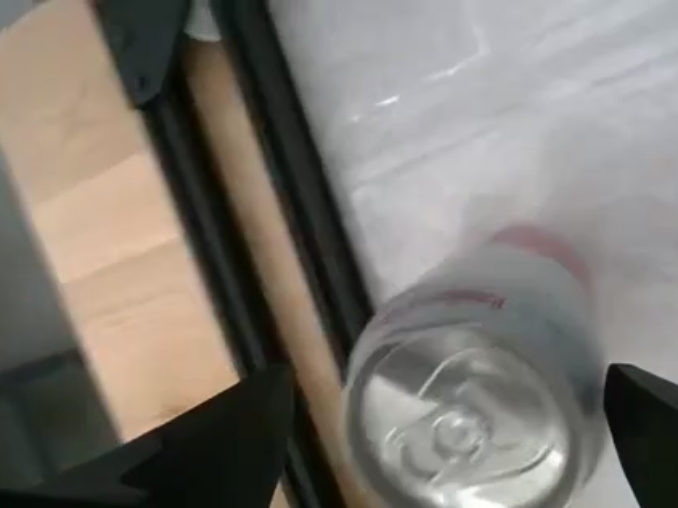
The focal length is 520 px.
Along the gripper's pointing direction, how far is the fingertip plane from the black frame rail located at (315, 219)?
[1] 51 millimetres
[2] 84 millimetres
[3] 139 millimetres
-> 3
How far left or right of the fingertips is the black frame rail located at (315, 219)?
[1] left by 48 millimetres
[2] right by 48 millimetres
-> 1
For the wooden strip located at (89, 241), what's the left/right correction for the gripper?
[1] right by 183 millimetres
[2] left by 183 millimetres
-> 2
